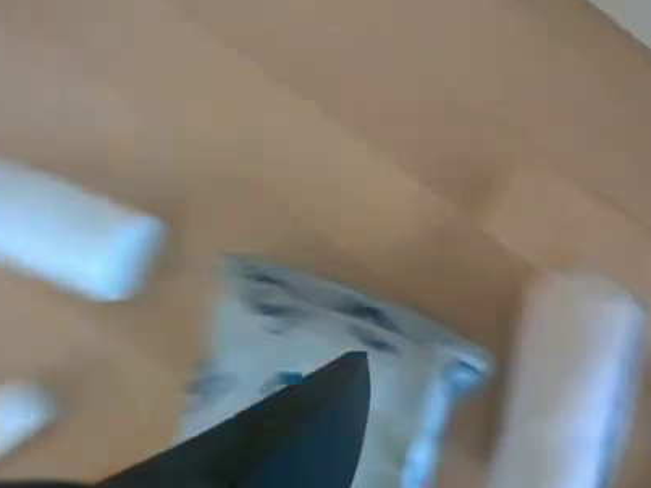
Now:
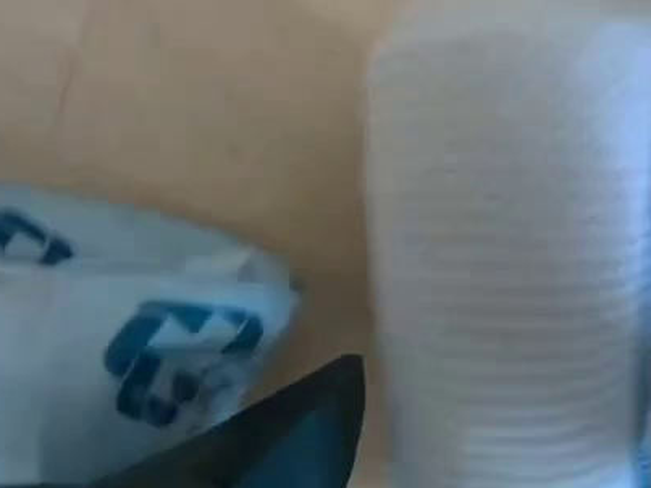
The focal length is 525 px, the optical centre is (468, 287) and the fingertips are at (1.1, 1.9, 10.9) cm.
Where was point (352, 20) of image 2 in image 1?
[523, 257]
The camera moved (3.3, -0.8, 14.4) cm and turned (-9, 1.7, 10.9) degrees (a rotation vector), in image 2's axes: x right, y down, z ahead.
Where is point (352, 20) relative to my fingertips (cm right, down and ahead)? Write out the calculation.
In image 1: (523, 257)
Lens distortion: small
Without the rotation = (523, 257) rotated by (9, -1.7, -10.9) degrees = (494, 165)
Shift in y = 165 - 20 = 145 px
Pixels from centre = 165 - 287 = -122 px
Depth = (focal length × move down - pixels from centre × move ahead) / shift = (525 × (-0.8) - (-122) × 14.4) / 145 = (-420 - (-1756.8)) / 145 = 1336.8 / 145 = 9.2 cm
Right of the camera = (x - centre x) × depth / focal length = (352 - 468) × 9.2 / 525 = -2.0 cm
Down from the camera = (y - centre y) × depth / focal length = (20 - 287) × 9.2 / 525 = -4.7 cm
Offset = (right, down, depth) - fingertips = (-2.0, -4.7, 9.2) - (1.1, 1.9, 10.9) = (-3.1, -6.6, -1.7) cm
If I closed now, would that point be between the fingertips? no
